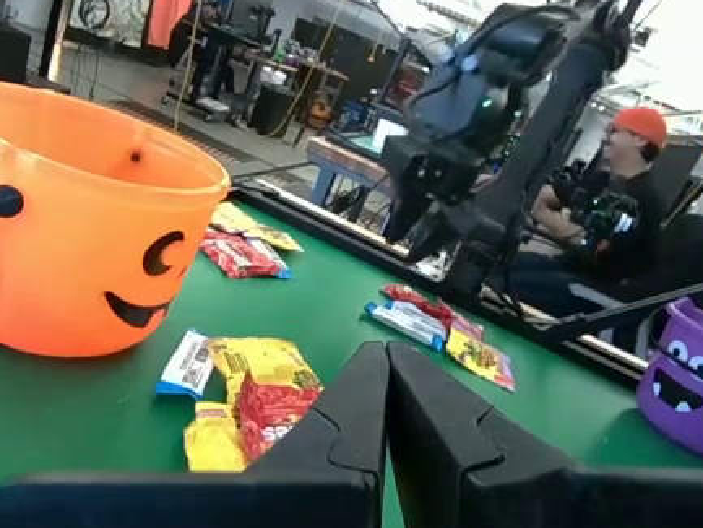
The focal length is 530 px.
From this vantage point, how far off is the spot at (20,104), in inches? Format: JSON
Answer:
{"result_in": 14.4}
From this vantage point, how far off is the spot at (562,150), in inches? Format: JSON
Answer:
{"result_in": 27.7}
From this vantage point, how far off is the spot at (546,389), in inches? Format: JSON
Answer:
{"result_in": 24.2}
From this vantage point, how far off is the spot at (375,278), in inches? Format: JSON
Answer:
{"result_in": 28.5}
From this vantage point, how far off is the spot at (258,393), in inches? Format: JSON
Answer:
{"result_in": 14.0}
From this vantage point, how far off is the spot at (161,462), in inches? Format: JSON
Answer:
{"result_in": 11.4}
